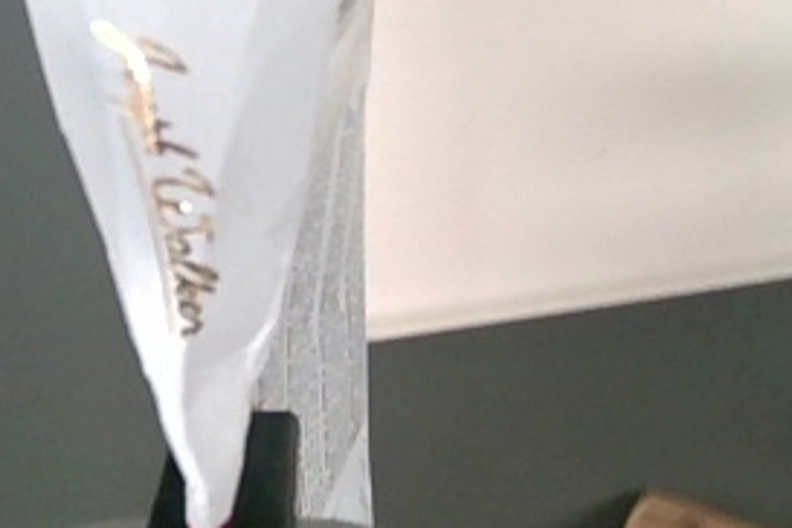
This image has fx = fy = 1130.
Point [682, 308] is 0 mm above the tabletop.
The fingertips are 297 mm off the tabletop.
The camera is 450 mm above the tabletop.
